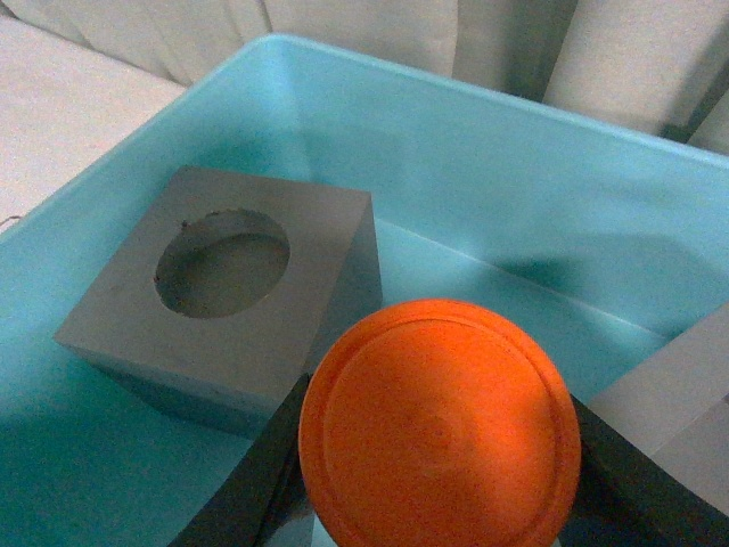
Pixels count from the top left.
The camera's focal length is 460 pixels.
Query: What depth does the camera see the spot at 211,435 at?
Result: About 0.214 m.
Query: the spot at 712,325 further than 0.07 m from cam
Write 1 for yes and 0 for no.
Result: 1
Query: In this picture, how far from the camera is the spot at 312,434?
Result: About 0.073 m.
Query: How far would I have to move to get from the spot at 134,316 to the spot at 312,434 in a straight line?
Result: About 0.116 m.
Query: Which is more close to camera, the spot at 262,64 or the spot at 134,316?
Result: The spot at 134,316.
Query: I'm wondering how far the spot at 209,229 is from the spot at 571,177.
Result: About 0.157 m.
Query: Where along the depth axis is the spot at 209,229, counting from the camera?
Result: About 0.190 m.
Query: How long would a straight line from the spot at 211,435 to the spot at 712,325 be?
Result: About 0.206 m.
